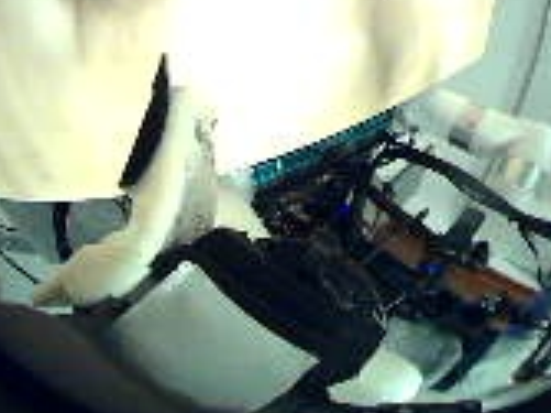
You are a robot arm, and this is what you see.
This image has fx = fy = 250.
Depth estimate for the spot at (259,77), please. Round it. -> The depth is 21 cm.
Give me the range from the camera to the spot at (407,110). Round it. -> Estimated at 47 cm.
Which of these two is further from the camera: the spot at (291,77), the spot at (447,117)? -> I'd go with the spot at (447,117).
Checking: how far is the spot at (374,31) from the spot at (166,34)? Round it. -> About 23 cm.
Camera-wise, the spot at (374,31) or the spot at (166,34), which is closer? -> The closer one is the spot at (166,34).
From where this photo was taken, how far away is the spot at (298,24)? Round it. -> It's roughly 18 cm from the lens.
